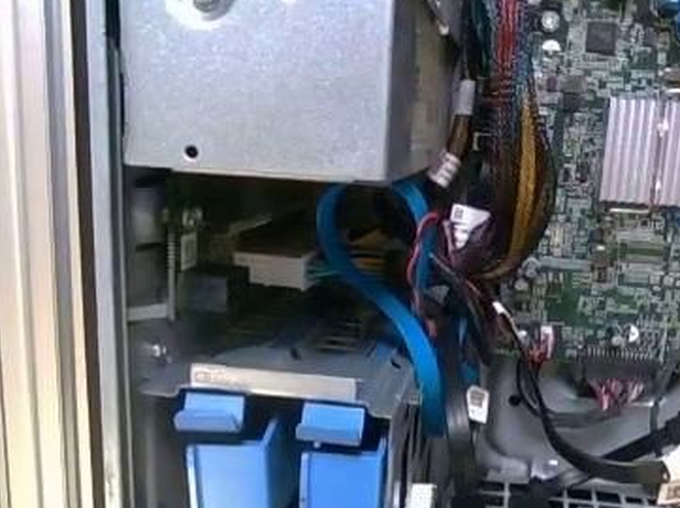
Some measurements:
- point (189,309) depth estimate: 8 inches.
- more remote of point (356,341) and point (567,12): Point (567,12).
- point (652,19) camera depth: 11 inches.
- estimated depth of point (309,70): 7 inches.
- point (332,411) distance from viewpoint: 8 inches.
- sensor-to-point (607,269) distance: 12 inches.
